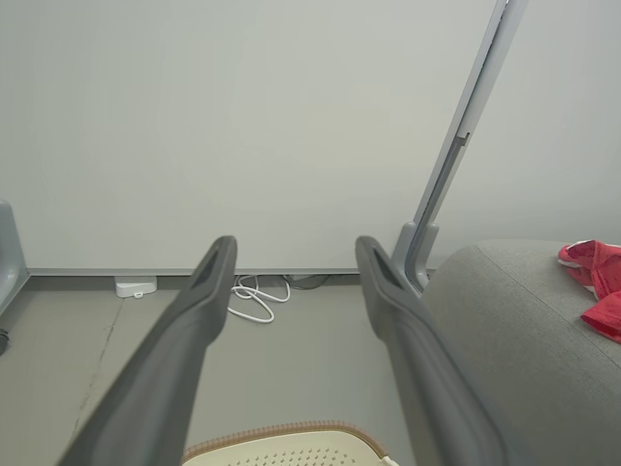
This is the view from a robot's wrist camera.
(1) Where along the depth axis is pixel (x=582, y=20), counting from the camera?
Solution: 695 mm.
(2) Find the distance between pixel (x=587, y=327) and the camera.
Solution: 421 mm.
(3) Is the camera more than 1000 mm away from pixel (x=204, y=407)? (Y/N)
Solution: N.
